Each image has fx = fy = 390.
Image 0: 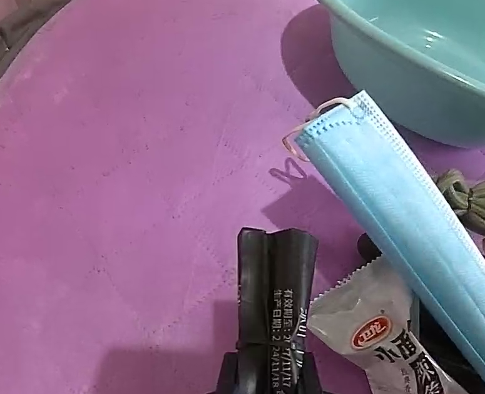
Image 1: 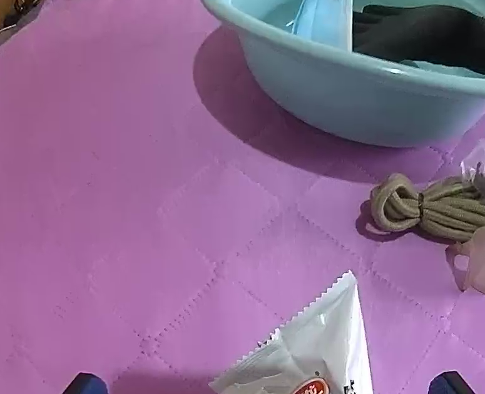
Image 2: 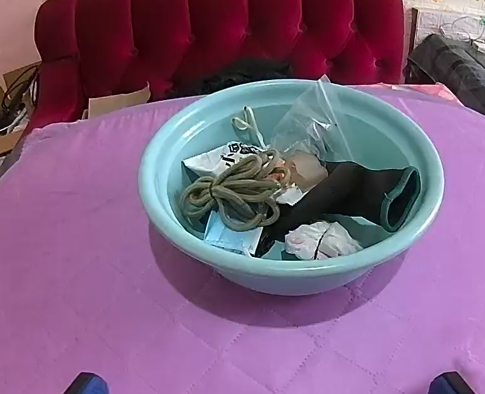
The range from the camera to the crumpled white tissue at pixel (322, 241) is 32.8 centimeters.
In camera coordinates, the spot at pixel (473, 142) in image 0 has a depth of 26.3 centimeters.
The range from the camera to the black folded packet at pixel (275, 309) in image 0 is 10.5 centimeters.
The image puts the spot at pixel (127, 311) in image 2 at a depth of 33.7 centimeters.
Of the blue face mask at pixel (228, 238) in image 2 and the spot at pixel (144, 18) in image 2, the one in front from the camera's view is the blue face mask at pixel (228, 238) in image 2.
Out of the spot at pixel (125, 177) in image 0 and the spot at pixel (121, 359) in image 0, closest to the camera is the spot at pixel (121, 359) in image 0.
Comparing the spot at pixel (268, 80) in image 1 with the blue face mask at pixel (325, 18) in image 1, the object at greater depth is the blue face mask at pixel (325, 18) in image 1.
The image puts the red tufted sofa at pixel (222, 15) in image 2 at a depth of 114.3 centimeters.
